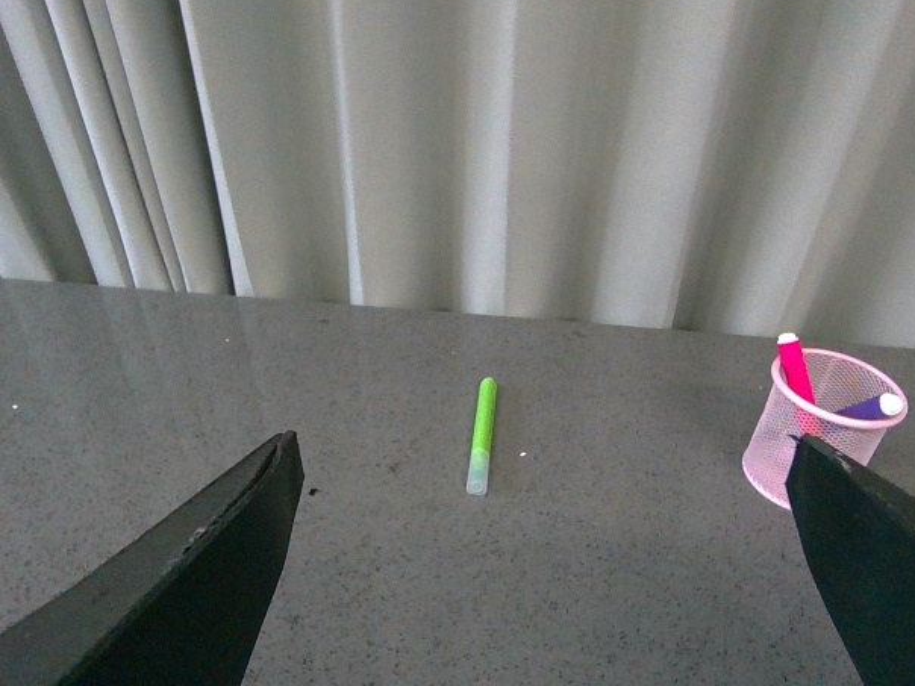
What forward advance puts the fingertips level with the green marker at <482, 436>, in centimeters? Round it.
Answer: 31 centimeters
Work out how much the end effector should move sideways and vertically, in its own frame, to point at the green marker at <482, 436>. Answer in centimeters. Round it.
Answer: 1 centimeter to the left, then 25 centimeters down
